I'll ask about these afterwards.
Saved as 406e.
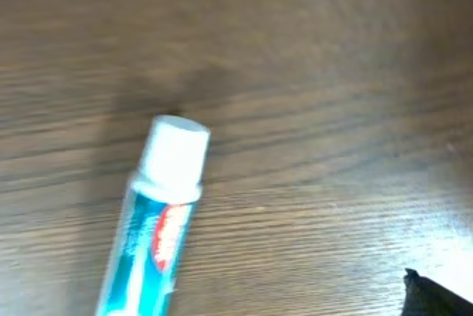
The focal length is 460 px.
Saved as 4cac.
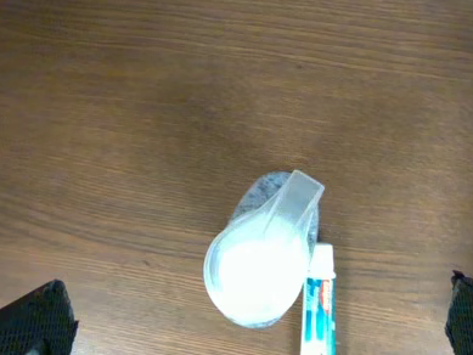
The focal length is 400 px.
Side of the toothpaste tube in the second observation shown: right.
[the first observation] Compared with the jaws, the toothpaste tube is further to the left in the image.
